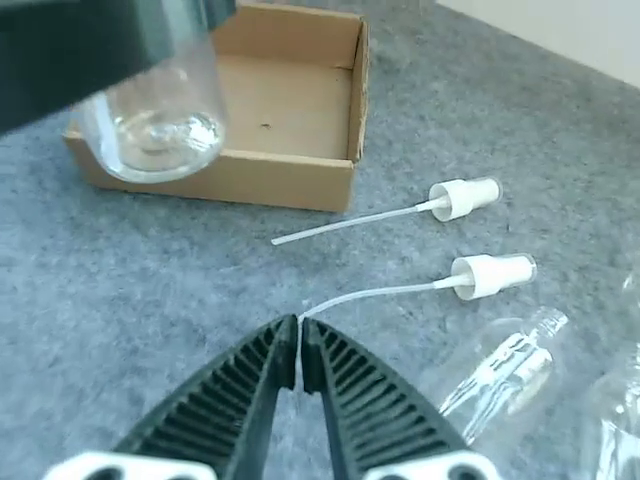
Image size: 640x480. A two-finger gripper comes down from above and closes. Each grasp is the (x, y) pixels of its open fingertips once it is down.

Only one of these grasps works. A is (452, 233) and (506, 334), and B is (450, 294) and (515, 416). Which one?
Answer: A

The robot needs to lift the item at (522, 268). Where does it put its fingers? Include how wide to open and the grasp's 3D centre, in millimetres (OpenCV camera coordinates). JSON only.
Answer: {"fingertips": [[463, 247], [493, 318]], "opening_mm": 44, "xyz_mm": [79, 22, 244]}

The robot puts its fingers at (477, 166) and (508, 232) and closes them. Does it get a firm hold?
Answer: Yes

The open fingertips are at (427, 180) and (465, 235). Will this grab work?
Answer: Yes

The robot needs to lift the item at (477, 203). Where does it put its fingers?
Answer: [[428, 181], [455, 237]]

